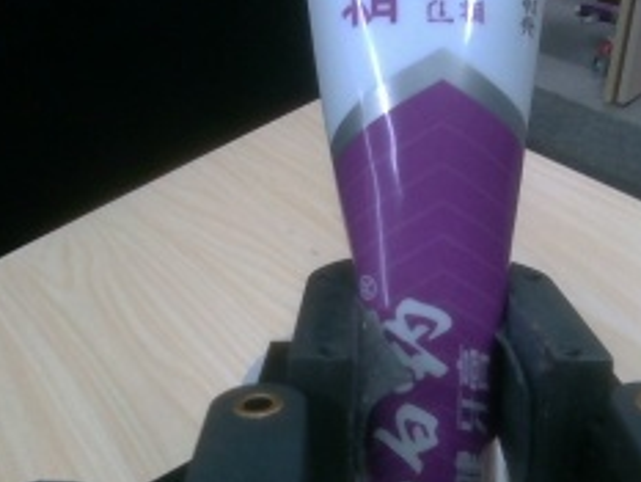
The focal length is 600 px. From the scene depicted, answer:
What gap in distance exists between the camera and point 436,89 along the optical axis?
3.08 inches

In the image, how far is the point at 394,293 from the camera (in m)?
0.082

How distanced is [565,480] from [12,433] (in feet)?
1.236

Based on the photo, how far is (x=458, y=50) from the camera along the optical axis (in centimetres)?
7.7

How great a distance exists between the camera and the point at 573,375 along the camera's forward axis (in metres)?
0.069

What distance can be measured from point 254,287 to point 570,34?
198.8cm

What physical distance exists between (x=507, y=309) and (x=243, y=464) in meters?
0.046

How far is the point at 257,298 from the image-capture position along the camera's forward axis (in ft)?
1.380

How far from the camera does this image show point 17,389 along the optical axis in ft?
1.294

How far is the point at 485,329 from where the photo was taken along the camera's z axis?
0.082 m

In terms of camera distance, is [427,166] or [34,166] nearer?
[427,166]

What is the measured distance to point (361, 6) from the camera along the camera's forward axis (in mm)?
79

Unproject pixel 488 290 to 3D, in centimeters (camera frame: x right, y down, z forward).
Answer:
(2.4, 0.7, 8.2)

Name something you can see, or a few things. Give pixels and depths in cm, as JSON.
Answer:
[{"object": "tube", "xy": [433, 213], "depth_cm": 8.0}]

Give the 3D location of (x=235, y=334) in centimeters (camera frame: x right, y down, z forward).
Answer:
(-5.5, 6.2, 40.0)

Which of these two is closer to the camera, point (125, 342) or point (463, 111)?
point (463, 111)

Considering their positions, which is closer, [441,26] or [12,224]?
[441,26]

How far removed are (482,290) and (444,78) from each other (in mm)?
29
